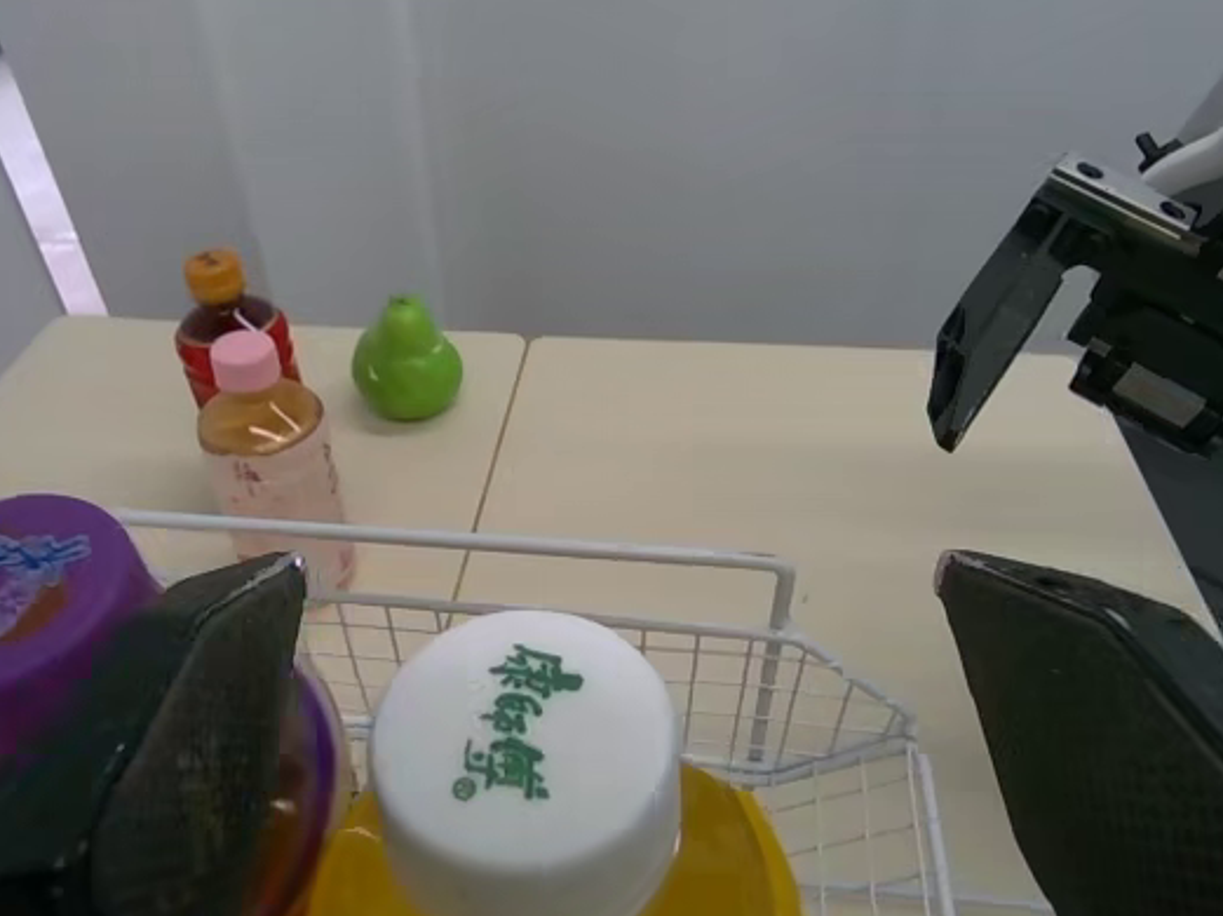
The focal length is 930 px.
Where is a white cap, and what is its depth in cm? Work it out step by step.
Location: (524, 743)
Endpoints: (374, 787), (677, 787)
Apparent span = 677 - 374 = 303 px
Physical span ≈ 2.8 cm
Depth = focal length * physical span / apparent span = 930 * 2.8 / 303 = 8.6 cm
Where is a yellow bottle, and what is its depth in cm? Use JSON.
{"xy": [538, 884], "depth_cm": 8.1}
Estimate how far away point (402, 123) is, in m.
1.071
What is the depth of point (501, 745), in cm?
8.7
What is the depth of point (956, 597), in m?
0.098
